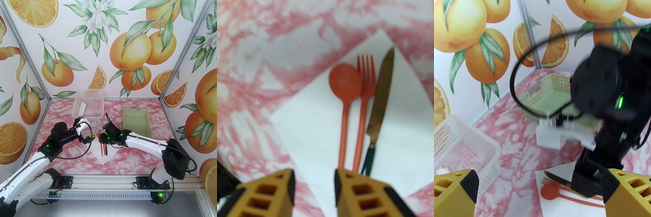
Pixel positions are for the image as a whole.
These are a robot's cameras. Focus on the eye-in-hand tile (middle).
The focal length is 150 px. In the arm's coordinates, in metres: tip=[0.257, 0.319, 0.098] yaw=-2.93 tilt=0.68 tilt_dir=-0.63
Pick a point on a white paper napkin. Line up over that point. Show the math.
White paper napkin: at (314, 127)
Spot straight below the gripper: (354, 143)
Error right in the image ≈ -0.055 m
Error up in the image ≈ 0.016 m
Image right, in the arm's axes = (cos(yaw), sin(yaw)) = (cos(-2.93), sin(-2.93)) = (-0.978, -0.210)
Image up, in the arm's axes = (-sin(yaw), cos(yaw)) = (0.210, -0.978)
Move = error right × image right + error up × image up = -0.055 × (-0.978, -0.210) + 0.016 × (0.210, -0.978) = (0.057, -0.004) m
Goal = tip + move = (0.257, 0.319) + (0.057, -0.004) = (0.314, 0.315) m
Distance to move = √(0.057² + (-0.004)²) = 0.057 m
Lined up before moving (within 0.02 m)? 0.057 ≥ 0.02, so no
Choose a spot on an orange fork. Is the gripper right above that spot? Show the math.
Orange fork: at (366, 82)
Spot straight below the gripper: (354, 143)
Error right in the image ≈ 0.014 m
Error up in the image ≈ 0.071 m
Image right, in the arm's axes = (cos(yaw), sin(yaw)) = (cos(-2.93), sin(-2.93)) = (-0.978, -0.210)
Image up, in the arm's axes = (-sin(yaw), cos(yaw)) = (0.210, -0.978)
Move = error right × image right + error up × image up = 0.014 × (-0.978, -0.210) + 0.071 × (0.210, -0.978) = (0.001, -0.072) m
Goal = tip + move = (0.257, 0.319) + (0.001, -0.072) = (0.258, 0.247) m
Distance to move = √(0.001² + (-0.072)²) = 0.072 m
Lined up (within 0.02 m)? 0.072 ≥ 0.02, so no
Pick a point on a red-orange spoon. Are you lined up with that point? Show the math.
Red-orange spoon: at (345, 82)
Spot straight below the gripper: (354, 143)
Error right in the image ≈ -0.005 m
Error up in the image ≈ 0.070 m
Image right, in the arm's axes = (cos(yaw), sin(yaw)) = (cos(-2.93), sin(-2.93)) = (-0.978, -0.210)
Image up, in the arm's axes = (-sin(yaw), cos(yaw)) = (0.210, -0.978)
Move = error right × image right + error up × image up = -0.005 × (-0.978, -0.210) + 0.070 × (0.210, -0.978) = (0.020, -0.067) m
Goal = tip + move = (0.257, 0.319) + (0.020, -0.067) = (0.277, 0.252) m
Distance to move = √(0.020² + (-0.067)²) = 0.070 m
Lined up (within 0.02 m)? 0.070 ≥ 0.02, so no
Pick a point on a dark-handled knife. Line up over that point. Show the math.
Dark-handled knife: at (382, 93)
Spot straight below the gripper: (354, 143)
Error right in the image ≈ 0.032 m
Error up in the image ≈ 0.058 m
Image right, in the arm's axes = (cos(yaw), sin(yaw)) = (cos(-2.93), sin(-2.93)) = (-0.978, -0.210)
Image up, in the arm's axes = (-sin(yaw), cos(yaw)) = (0.210, -0.978)
Move = error right × image right + error up × image up = 0.032 × (-0.978, -0.210) + 0.058 × (0.210, -0.978) = (-0.019, -0.063) m
Goal = tip + move = (0.257, 0.319) + (-0.019, -0.063) = (0.238, 0.256) m
Distance to move = √((-0.019)² + (-0.063)²) = 0.066 m
Lined up before moving (within 0.02 m)? 0.066 ≥ 0.02, so no
